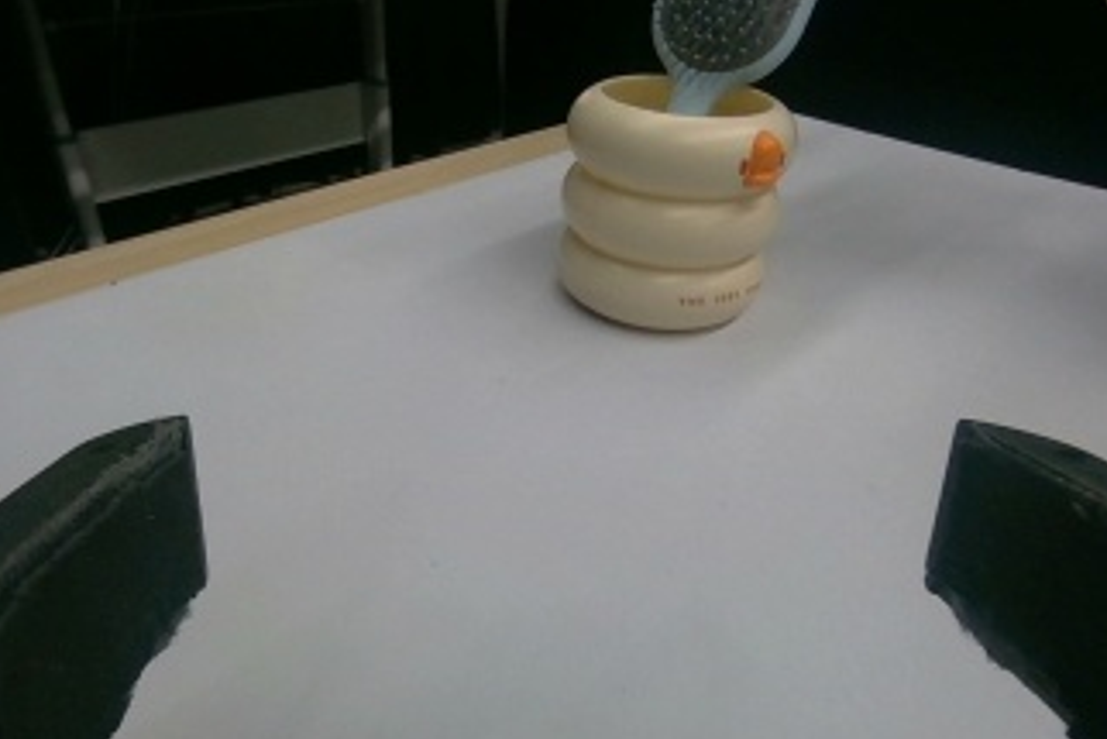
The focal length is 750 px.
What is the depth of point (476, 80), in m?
2.27
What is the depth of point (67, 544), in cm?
6.2
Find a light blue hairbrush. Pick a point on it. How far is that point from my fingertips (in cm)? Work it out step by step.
Where the fingertips would meet: pixel (561, 444), depth ≈ 11.4 cm
Light blue hairbrush: pixel (727, 25), depth ≈ 33.6 cm
Ahead = object depth - fingertip depth = 33.6 - 11.4 = 22.2 cm
Right of the fingertips ≈ 9.4 cm
Down from the fingertips ≈ -17.5 cm
Distance = √(ahead² + right² + down²) = √(22.2² + 9.4² + (-17.5)²) = 29.8 cm
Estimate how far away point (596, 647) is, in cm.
21.5
